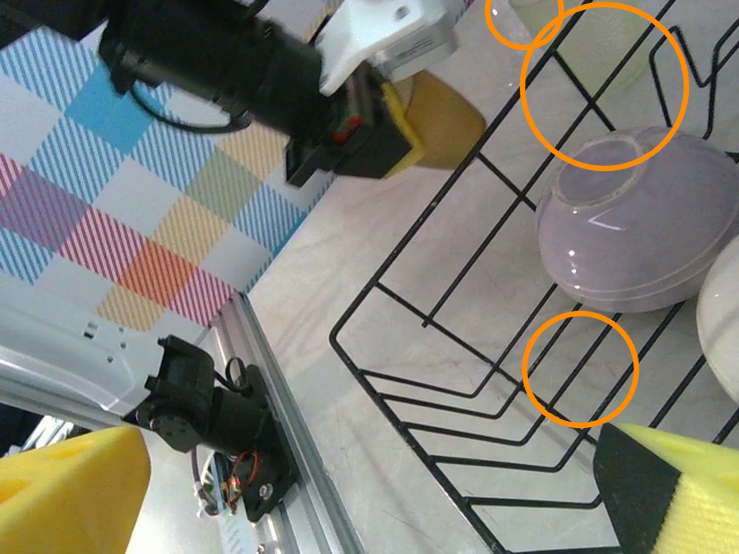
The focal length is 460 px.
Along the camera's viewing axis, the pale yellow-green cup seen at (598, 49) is 363 mm out.
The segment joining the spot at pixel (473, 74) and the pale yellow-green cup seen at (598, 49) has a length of 240 mm.
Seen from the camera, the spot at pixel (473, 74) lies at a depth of 585 mm.
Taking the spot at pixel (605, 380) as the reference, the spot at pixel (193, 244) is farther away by 438 mm.
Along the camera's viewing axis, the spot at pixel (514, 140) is 459 mm out.
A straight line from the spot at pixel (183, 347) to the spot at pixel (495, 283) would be 307 mm long.
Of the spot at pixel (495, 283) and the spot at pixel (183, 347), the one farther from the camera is the spot at pixel (183, 347).
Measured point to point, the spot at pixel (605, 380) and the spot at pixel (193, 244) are 618 mm apart.
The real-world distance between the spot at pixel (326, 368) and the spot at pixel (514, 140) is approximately 307 mm.
